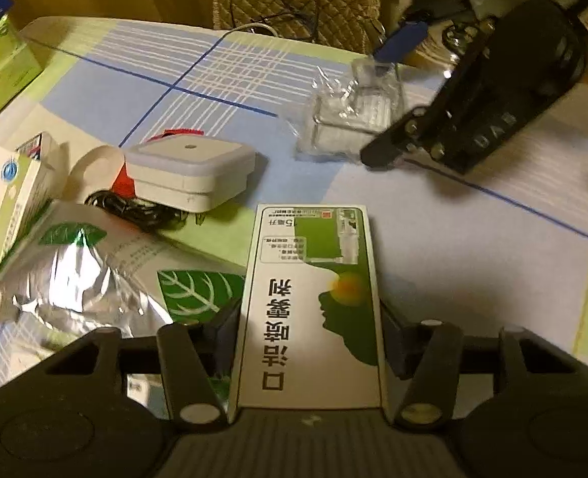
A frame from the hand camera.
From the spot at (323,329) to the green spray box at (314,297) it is 0.6 inches.
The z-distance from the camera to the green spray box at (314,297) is 5.6 inches.
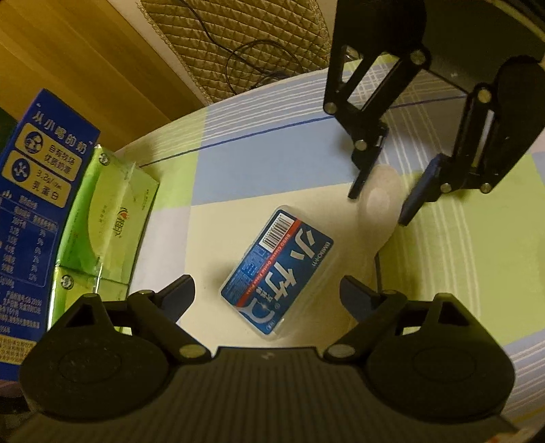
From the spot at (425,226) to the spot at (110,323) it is 7.6 inches.
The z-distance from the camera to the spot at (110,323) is 2.6 inches.
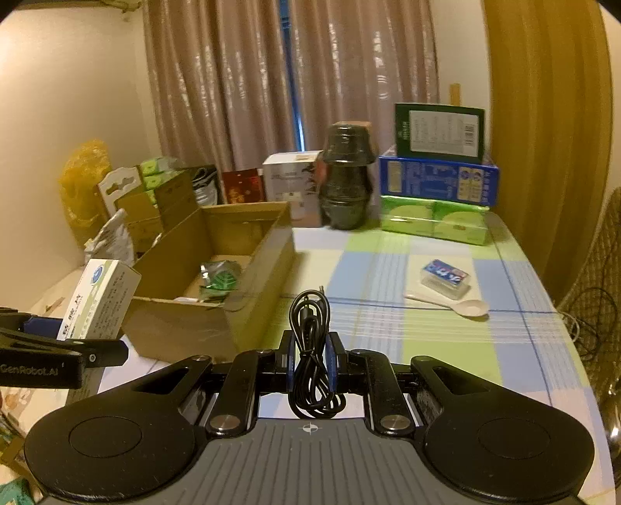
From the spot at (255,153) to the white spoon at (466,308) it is 63.4 inches.
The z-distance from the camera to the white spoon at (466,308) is 17.5 inches.
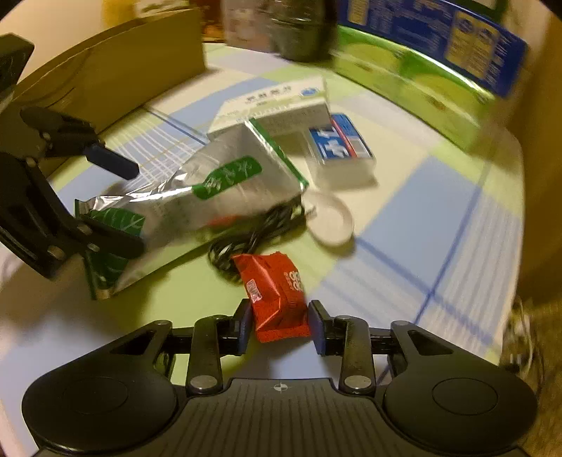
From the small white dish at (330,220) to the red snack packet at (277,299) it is 3.9 inches.
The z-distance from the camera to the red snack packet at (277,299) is 5.1 inches.
